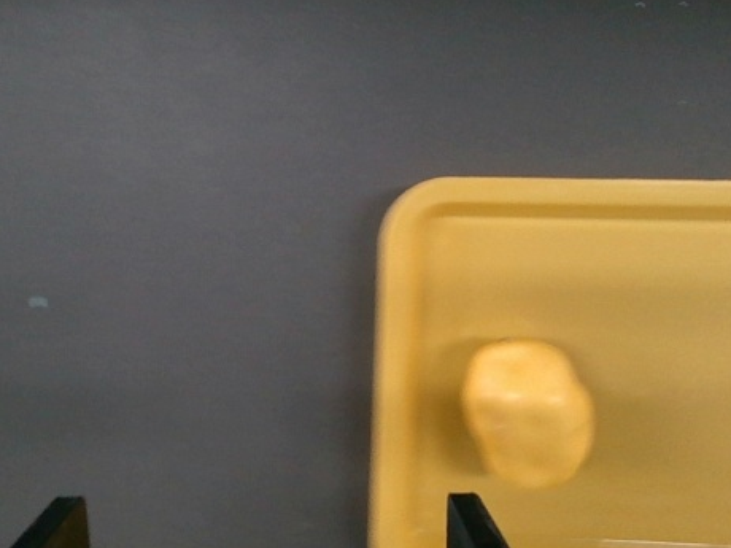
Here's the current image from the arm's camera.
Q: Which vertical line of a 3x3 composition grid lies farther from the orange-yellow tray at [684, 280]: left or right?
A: Left
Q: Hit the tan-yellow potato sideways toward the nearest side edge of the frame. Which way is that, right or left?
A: Right
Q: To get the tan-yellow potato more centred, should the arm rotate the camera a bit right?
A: Yes
